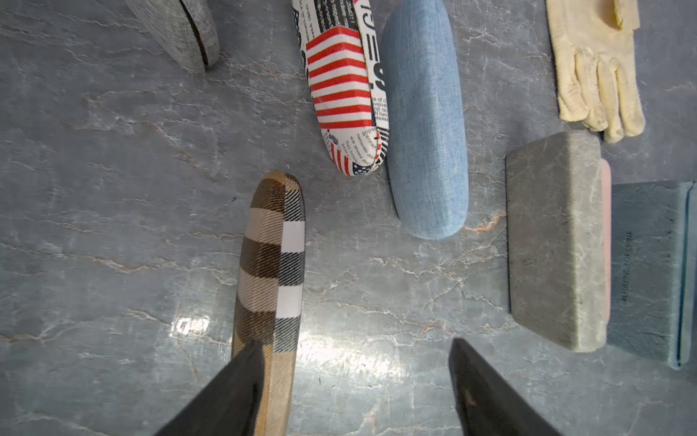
the point at [467, 273] z distance from camera:
9.2 in
the point at [514, 285] depth from viewpoint:
9.4 in
depth to the point at [219, 284]:
6.9 in
depth margin the point at [484, 30] over the point at [334, 60]:
3.8 in
measured depth of the point at [90, 140]:
6.1 in
camera-to-point at [63, 89] distance:
5.9 in
Euclidean distance the point at [63, 89] to the point at [467, 273]:
12.9 in
